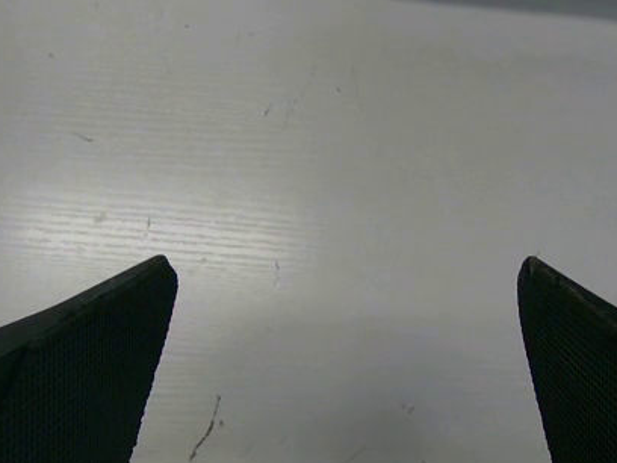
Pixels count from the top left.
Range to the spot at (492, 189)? approximately 15.5 inches
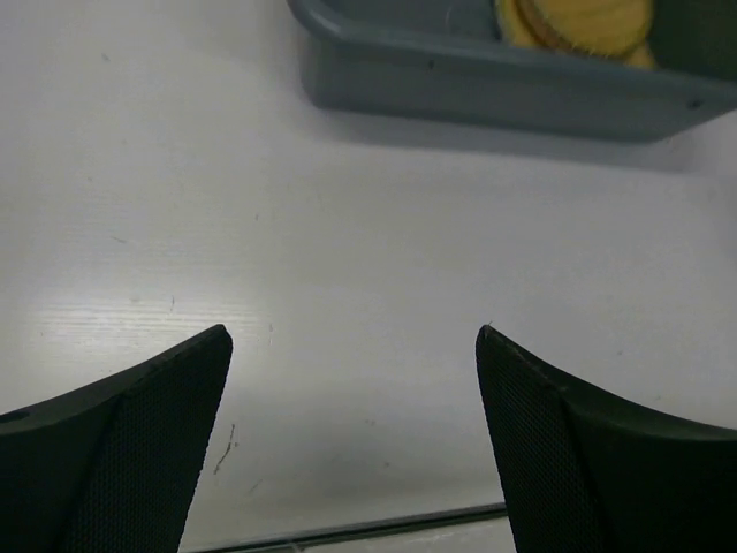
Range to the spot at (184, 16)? approximately 16.9 inches
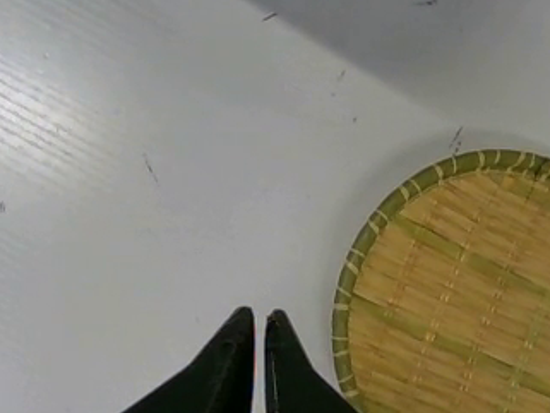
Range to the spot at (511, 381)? approximately 13.7 inches
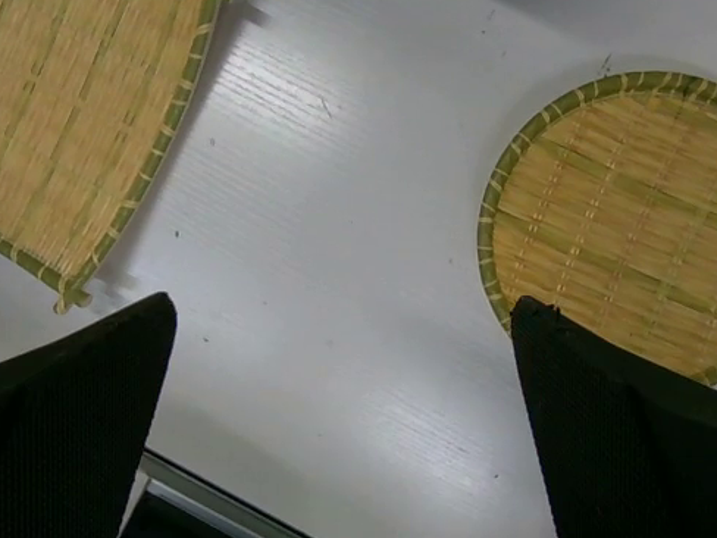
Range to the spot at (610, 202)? approximately 12.4 inches
